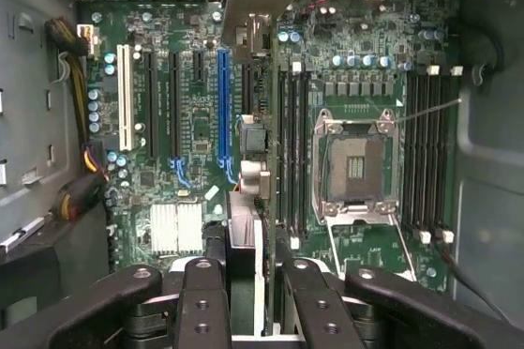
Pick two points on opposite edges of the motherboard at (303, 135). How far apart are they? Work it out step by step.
Physical span ≈ 31.3 cm
Opposite edges: (96, 140), (453, 132)
Apparent span = sqrt((453 - 96)^2 + (140 - 132)^2) = 357 px
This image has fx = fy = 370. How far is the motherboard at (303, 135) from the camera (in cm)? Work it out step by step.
Distance from the camera = focal length * physical span / apparent span = 370 * 31.3 / 357 = 32.4 cm
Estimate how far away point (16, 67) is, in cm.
21.3
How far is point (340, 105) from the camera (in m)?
0.32
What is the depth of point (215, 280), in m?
0.10
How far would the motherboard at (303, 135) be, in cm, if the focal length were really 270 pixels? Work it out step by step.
Distance from the camera = focal length * physical span / apparent span = 270 * 31.3 / 357 = 23.7 cm
